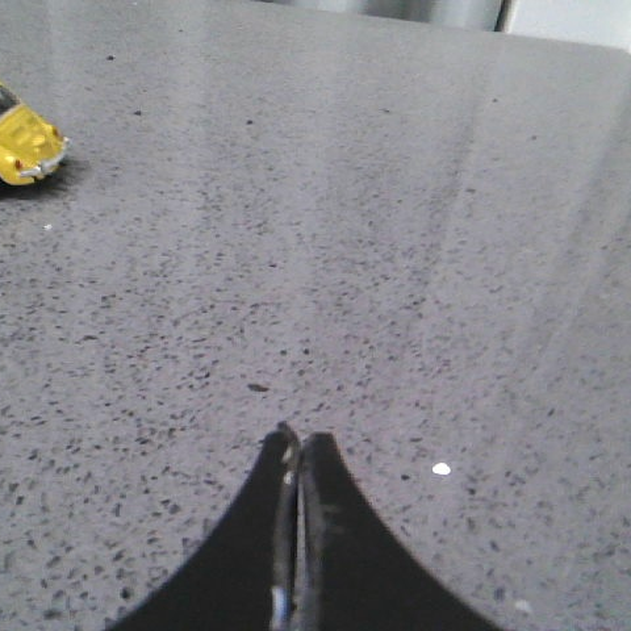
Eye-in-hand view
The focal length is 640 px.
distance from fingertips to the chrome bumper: 19.6 cm
